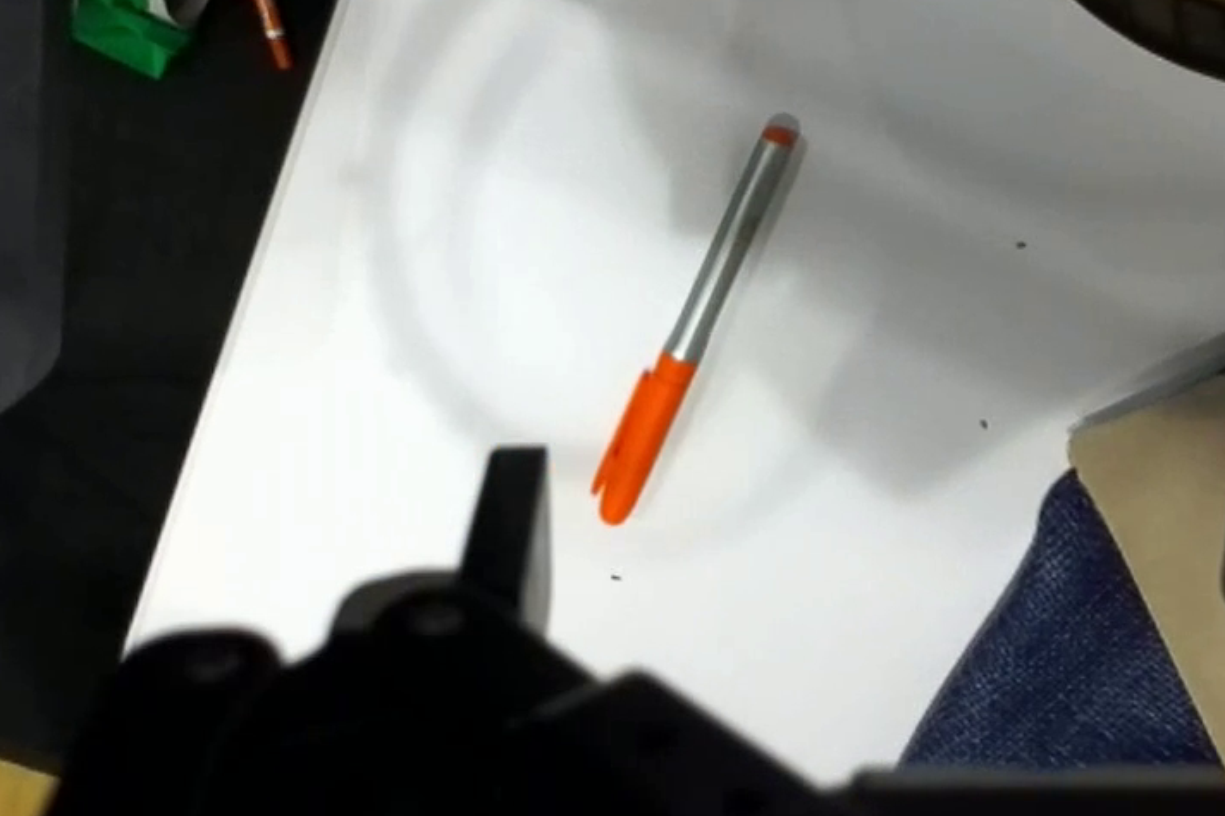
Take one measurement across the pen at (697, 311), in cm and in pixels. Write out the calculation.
Physical span: about 13.9 cm
Opposite edges: (602, 516), (788, 116)
Apparent span = sqrt((788 - 602)^2 + (516 - 116)^2) = 441 px
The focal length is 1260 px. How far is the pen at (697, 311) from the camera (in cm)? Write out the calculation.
Depth = focal length * physical span / apparent span = 1260 * 13.9 / 441 = 39.7 cm
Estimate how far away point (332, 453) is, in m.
0.404
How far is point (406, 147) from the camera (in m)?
0.367
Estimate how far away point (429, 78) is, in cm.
35.9
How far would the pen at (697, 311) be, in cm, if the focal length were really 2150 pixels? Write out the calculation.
Depth = focal length * physical span / apparent span = 2150 * 13.9 / 441 = 67.8 cm
